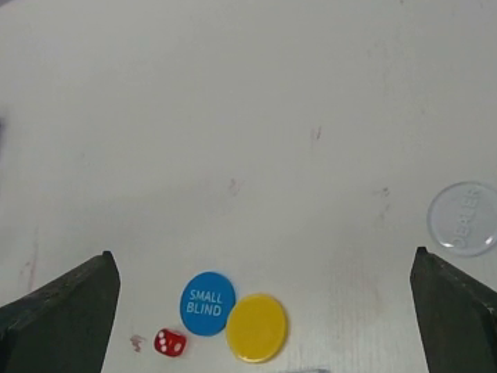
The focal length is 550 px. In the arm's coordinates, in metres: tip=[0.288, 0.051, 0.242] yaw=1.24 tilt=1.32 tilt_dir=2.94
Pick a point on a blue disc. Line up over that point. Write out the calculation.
Blue disc: pixel (209, 296)
Spot straight below the gripper: (449, 358)
Gap right in the image ≈ -0.177 m
Gap up in the image ≈ 0.060 m
Image right, in the arm's axes = (cos(yaw), sin(yaw)) = (cos(1.24), sin(1.24)) = (0.325, 0.946)
Image up, in the arm's axes = (-sin(yaw), cos(yaw)) = (-0.946, 0.325)
Move = gap right × image right + gap up × image up = -0.177 × (0.325, 0.946) + 0.060 × (-0.946, 0.325) = (-0.114, -0.148) m
Target = tip + move = (0.288, 0.051) + (-0.114, -0.148) = (0.174, -0.097) m
Distance to move = √((-0.114)² + (-0.148)²) = 0.187 m
Lined up before the move (within 0.02 m)? 0.187 ≥ 0.02, so no
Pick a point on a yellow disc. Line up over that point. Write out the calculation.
Yellow disc: pixel (259, 322)
Spot straight below the gripper: (449, 358)
Gap right in the image ≈ -0.133 m
Gap up in the image ≈ 0.035 m
Image right, in the arm's axes = (cos(yaw), sin(yaw)) = (cos(1.24), sin(1.24)) = (0.325, 0.946)
Image up, in the arm's axes = (-sin(yaw), cos(yaw)) = (-0.946, 0.325)
Move = gap right × image right + gap up × image up = -0.133 × (0.325, 0.946) + 0.035 × (-0.946, 0.325) = (-0.076, -0.114) m
Target = tip + move = (0.288, 0.051) + (-0.076, -0.114) = (0.212, -0.063) m
Distance to move = √((-0.076)² + (-0.114)²) = 0.137 m
Lined up before the move (within 0.02 m)? 0.137 ≥ 0.02, so no
